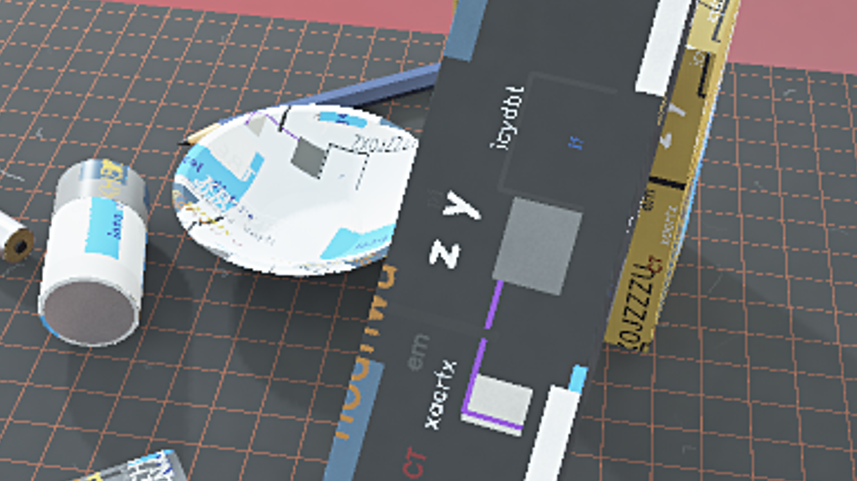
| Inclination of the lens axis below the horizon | 42 degrees |
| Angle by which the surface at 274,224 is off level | 0 degrees |
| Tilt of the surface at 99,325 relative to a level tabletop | 90 degrees |
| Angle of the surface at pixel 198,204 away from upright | 47 degrees |
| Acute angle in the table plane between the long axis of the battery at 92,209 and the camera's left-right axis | 84 degrees |
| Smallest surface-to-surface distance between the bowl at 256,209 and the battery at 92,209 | 1.1 cm |
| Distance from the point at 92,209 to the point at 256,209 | 6.6 cm |
